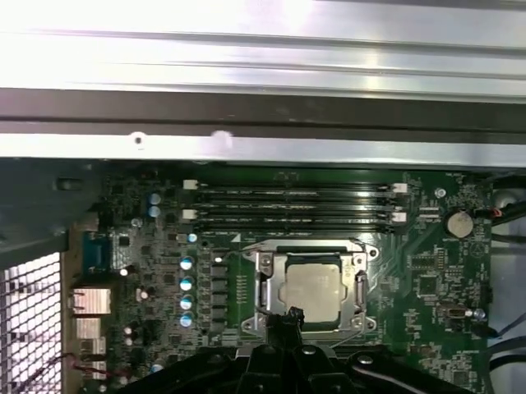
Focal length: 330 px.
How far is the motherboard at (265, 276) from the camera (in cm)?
24.9
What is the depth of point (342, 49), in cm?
26.1
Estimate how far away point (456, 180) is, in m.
0.251
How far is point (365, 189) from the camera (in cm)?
24.4
